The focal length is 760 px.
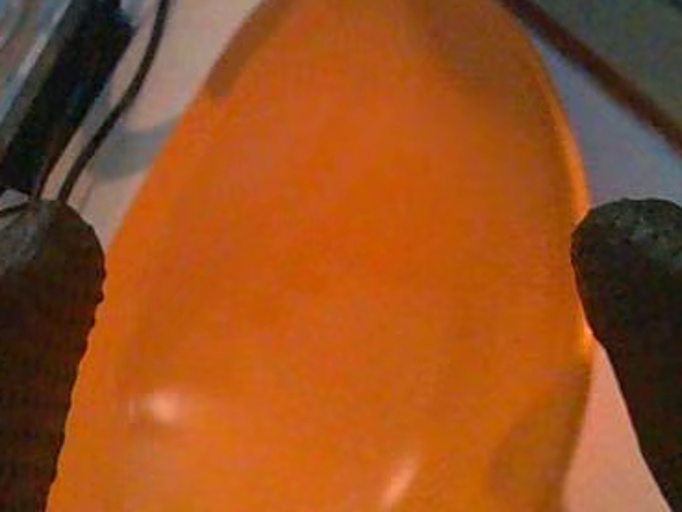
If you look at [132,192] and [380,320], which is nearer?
[380,320]

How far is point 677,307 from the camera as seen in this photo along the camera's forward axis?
80 millimetres

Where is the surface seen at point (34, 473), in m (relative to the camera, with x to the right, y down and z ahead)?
(-0.032, 0.023, 0.078)

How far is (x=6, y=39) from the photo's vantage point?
44.8 centimetres

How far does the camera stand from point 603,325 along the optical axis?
0.321 feet

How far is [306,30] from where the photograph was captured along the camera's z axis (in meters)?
0.250

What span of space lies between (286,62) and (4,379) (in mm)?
203

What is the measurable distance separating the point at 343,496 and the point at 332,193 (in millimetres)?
86

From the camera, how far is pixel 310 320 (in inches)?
8.48

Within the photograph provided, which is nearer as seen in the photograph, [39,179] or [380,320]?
[380,320]

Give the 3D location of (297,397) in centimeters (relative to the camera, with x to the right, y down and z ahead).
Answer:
(-1.2, 3.8, 20.8)

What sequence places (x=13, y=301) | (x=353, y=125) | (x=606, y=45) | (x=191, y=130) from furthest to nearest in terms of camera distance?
(x=191, y=130), (x=353, y=125), (x=606, y=45), (x=13, y=301)

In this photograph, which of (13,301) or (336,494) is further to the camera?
(336,494)

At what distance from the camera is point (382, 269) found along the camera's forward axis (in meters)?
0.197

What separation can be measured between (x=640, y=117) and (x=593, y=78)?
17 millimetres

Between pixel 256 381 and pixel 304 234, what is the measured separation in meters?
0.046

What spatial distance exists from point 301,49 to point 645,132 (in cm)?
12.9

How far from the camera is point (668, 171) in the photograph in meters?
0.152

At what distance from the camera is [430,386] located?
0.170 meters

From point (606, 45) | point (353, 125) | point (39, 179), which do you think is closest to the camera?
point (606, 45)

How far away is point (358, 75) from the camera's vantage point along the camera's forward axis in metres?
0.223

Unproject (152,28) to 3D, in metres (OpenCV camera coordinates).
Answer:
(-0.107, -0.129, 0.411)

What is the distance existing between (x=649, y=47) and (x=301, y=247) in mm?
111
